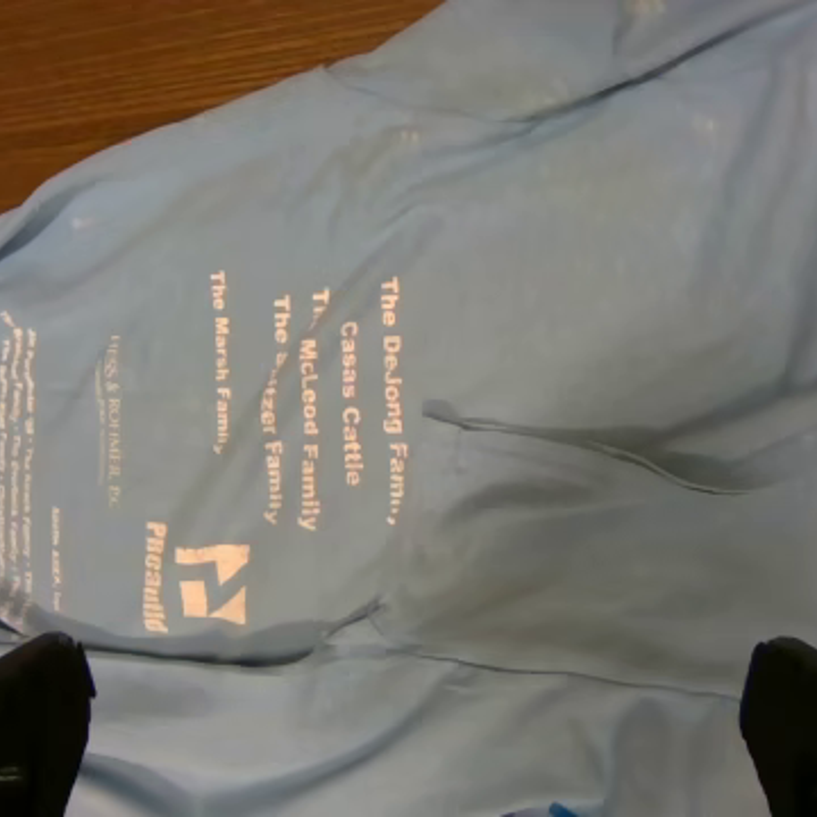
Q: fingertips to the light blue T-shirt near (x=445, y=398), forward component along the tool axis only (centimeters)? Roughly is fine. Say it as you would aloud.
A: twenty-three centimetres
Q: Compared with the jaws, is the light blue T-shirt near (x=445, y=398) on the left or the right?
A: right
